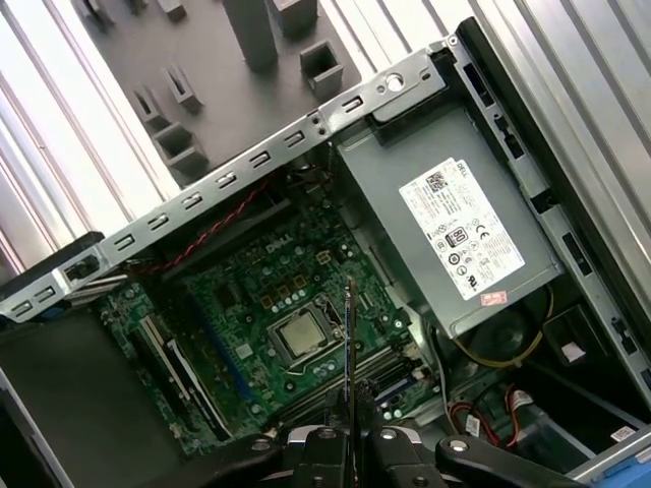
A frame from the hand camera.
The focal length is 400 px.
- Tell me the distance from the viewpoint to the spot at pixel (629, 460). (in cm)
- 23.6 centimeters.
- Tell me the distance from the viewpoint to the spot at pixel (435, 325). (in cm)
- 26.2 centimeters.
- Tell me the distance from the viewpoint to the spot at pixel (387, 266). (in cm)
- 38.0 centimeters.
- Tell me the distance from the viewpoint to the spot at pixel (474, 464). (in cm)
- 10.0 centimeters.
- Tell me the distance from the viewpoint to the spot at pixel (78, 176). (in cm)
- 39.0 centimeters.
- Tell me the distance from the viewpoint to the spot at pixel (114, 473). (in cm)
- 28.9 centimeters.
